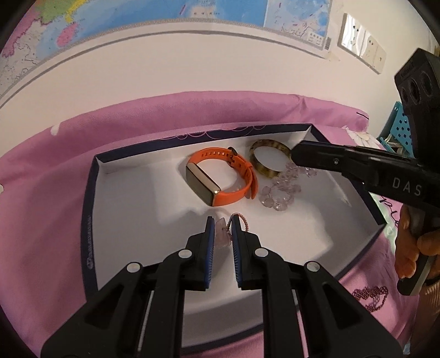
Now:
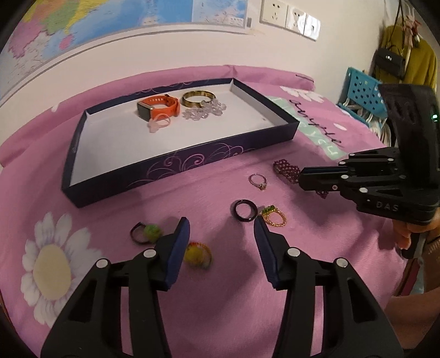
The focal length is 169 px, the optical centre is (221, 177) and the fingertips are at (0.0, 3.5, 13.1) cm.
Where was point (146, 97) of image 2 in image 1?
[197, 145]
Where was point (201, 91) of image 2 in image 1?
[274, 141]
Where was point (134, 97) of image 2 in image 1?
[177, 142]
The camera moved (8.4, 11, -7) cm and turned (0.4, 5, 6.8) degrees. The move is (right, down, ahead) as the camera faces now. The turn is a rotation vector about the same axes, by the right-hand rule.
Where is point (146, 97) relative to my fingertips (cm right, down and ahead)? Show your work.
Same point in image 1: (197, 145)
Lens distortion: too large to triangulate
Depth ≈ 25.1 cm
Right of the camera ≈ -13.3 cm
Down from the camera ≈ -14.2 cm
From the fingertips = (right, down, depth) − fingertips = (-13.3, -14.2, 25.1) − (0.0, 3.5, 13.1) = (-13.3, -17.7, 12.0) cm
Would the fingertips close on that exact spot? no
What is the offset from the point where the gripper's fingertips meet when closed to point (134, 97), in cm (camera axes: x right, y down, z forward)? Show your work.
Same point in image 1: (177, 142)
Lens distortion: too large to triangulate
Depth ≈ 24.1 cm
Right of the camera ≈ -15.1 cm
Down from the camera ≈ -13.9 cm
From the fingertips = (right, down, depth) − fingertips = (-15.1, -13.9, 24.1) − (0.0, 3.5, 13.1) = (-15.1, -17.4, 11.0) cm
Would the fingertips close on that exact spot? no
